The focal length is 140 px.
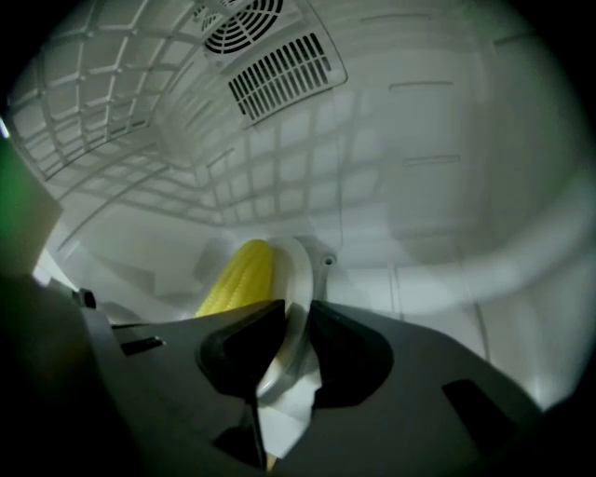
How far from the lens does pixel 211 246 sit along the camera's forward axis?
0.207m

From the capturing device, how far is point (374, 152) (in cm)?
9.9

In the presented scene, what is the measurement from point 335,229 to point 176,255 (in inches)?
8.41

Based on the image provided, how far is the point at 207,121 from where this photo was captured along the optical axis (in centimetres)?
11.5

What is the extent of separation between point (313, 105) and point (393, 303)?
0.556ft

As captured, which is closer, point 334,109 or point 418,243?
point 334,109

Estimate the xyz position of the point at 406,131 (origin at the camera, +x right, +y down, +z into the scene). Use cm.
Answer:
(8.5, -8.1, 7.8)

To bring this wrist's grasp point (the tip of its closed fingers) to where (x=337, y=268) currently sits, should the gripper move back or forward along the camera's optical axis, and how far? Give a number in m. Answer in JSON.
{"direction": "forward", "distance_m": 0.029}

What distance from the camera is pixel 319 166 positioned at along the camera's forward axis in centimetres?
12.3

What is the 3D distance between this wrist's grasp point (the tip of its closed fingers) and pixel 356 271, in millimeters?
68

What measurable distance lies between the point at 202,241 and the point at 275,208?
5.07 inches

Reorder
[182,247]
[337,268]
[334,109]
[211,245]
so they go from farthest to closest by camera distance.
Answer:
[211,245] > [182,247] > [337,268] > [334,109]

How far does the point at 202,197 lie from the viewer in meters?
0.192

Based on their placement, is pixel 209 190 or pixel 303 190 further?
pixel 209 190

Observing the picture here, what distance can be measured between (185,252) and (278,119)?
20.2cm

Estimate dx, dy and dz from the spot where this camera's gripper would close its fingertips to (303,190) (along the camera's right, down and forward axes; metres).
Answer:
(0.013, -0.101, 0.038)

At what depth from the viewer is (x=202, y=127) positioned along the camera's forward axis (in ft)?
0.395

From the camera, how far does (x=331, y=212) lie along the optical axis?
0.497ft

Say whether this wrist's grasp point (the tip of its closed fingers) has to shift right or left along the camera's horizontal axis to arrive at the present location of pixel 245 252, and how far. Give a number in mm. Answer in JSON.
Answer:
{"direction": "left", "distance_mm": 44}

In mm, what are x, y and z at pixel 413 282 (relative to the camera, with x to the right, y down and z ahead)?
(96, 39, 94)

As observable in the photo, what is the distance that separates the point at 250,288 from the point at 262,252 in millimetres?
36

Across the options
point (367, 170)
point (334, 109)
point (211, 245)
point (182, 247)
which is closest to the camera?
point (334, 109)

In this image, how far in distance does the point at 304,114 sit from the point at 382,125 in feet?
0.207

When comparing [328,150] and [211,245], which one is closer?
[328,150]

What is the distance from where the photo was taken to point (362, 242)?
147mm

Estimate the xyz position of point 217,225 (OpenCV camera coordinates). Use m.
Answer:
(-0.134, -0.016, 0.218)

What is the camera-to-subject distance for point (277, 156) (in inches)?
5.03
